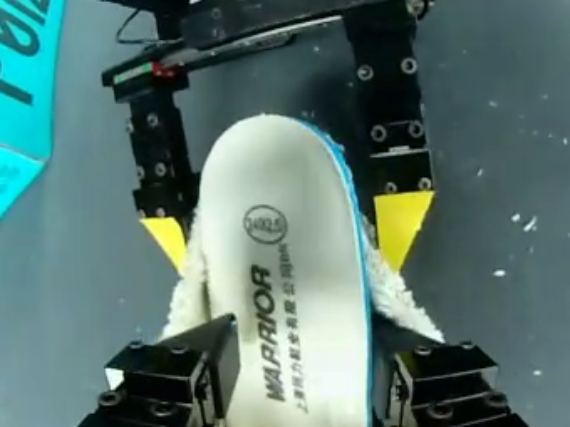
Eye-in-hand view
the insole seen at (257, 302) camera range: 114 mm
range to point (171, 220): 140 mm
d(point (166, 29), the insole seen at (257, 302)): 112 mm
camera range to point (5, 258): 264 mm
